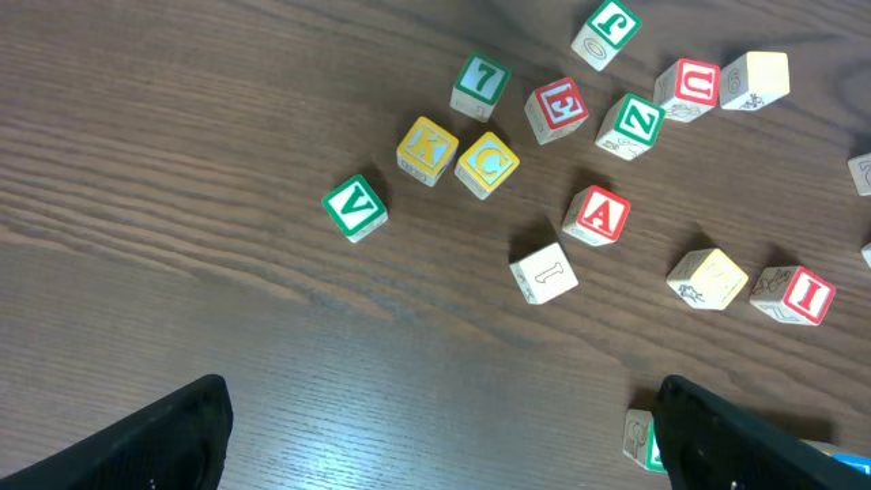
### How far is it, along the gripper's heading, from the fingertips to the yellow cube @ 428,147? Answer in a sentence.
Only counting the approach direction, the yellow cube @ 428,147 is forward of the fingertip plane by 21.0 cm.

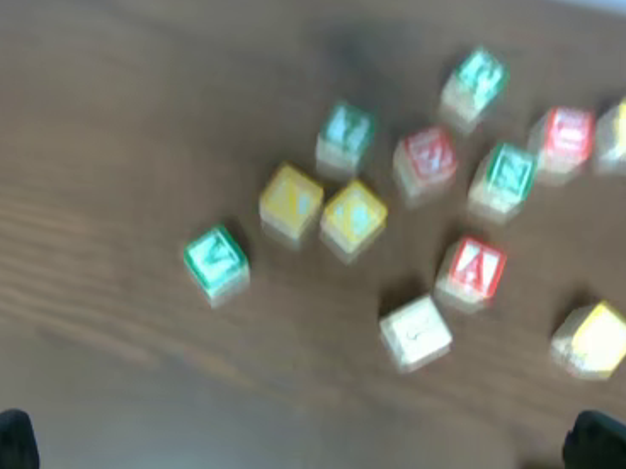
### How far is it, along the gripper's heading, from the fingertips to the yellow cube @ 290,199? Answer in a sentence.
Only counting the approach direction, the yellow cube @ 290,199 is forward of the fingertip plane by 24.9 cm.

